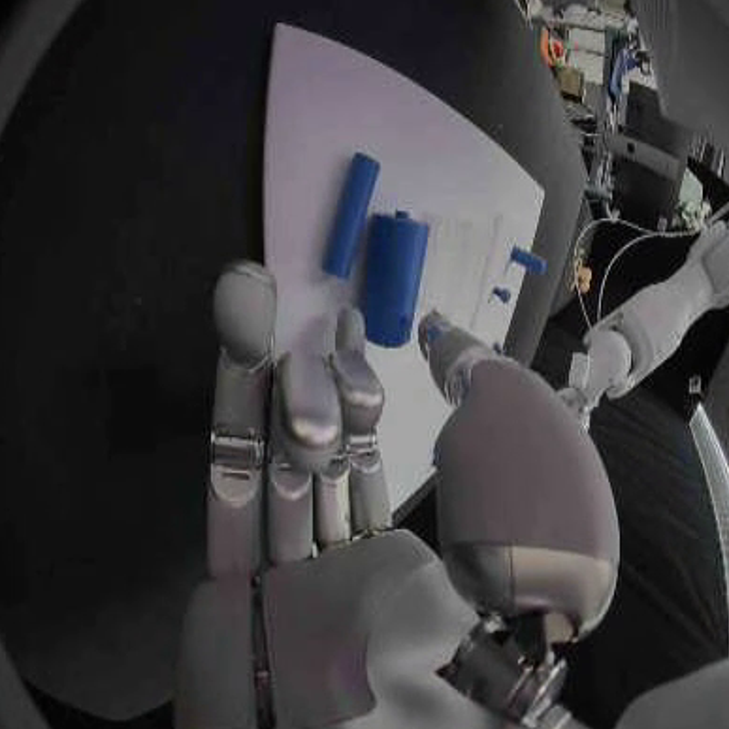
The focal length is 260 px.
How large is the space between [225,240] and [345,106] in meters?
0.077

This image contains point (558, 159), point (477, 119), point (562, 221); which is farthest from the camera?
point (562, 221)

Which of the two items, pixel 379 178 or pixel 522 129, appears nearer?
pixel 379 178

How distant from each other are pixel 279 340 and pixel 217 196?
2.57 inches

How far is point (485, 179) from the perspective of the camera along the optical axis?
0.611 feet

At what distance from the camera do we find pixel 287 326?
0.133 metres

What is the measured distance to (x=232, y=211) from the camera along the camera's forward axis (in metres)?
0.100

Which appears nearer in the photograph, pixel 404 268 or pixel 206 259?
pixel 206 259

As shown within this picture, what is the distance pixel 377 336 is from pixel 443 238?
9.2cm

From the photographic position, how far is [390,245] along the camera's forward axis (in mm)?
127

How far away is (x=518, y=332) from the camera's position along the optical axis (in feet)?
1.441

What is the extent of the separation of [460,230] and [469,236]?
0.017 metres

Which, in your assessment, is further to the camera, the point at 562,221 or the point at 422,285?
the point at 562,221

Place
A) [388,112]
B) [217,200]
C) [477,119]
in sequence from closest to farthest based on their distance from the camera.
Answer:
[217,200], [388,112], [477,119]

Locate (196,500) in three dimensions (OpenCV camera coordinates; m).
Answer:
(-0.112, 0.068, 0.138)

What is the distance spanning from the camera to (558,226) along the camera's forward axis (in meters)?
0.383

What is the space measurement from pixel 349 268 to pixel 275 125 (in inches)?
2.56

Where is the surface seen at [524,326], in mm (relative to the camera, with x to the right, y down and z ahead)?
(327, -67, 453)

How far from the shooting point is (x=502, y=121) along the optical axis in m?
0.174

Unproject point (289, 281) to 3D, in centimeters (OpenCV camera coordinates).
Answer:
(-3.8, -3.4, 12.4)

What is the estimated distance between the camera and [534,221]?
0.288m

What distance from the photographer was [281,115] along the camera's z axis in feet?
0.291

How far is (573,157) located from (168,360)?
24.93 inches
